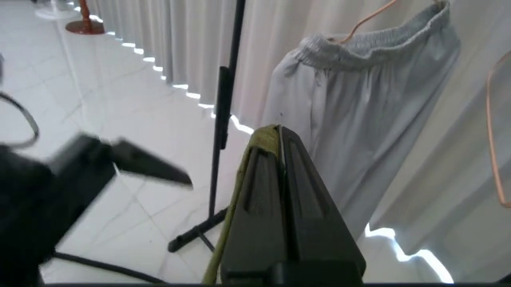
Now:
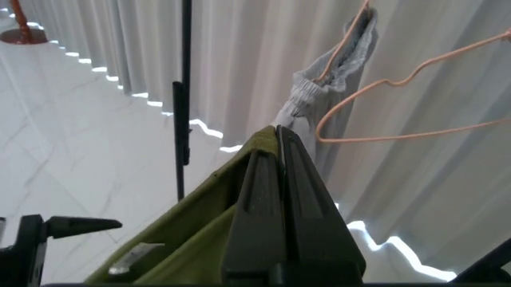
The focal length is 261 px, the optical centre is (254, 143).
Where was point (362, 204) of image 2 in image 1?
[392, 212]
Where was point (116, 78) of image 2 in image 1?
[161, 69]
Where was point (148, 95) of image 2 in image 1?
[187, 86]
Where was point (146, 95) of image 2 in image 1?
[186, 86]
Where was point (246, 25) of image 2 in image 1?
[290, 23]
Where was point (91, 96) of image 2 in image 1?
[137, 84]
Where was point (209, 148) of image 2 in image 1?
[242, 142]
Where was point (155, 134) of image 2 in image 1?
[192, 123]
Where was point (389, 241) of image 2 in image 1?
[419, 254]
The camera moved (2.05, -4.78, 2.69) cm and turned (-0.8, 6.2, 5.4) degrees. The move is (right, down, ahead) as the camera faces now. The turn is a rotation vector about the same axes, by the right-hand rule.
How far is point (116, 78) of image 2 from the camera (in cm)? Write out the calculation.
Same point in image 1: (161, 69)
Lens distortion: small
Corrected for the turn = (161, 69) rotated by (0.8, -6.2, -5.4) degrees = (120, 72)
Parallax in y = 72 - 78 = -6 px, too small to triangulate
Depth ≈ 195.4 cm
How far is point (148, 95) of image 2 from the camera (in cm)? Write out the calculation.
Same point in image 1: (187, 86)
Lens distortion: small
Corrected for the turn = (187, 86) rotated by (0.8, -6.2, -5.4) degrees = (150, 88)
Parallax in y = 88 - 95 = -7 px, too small to triangulate
Depth ≈ 182.8 cm
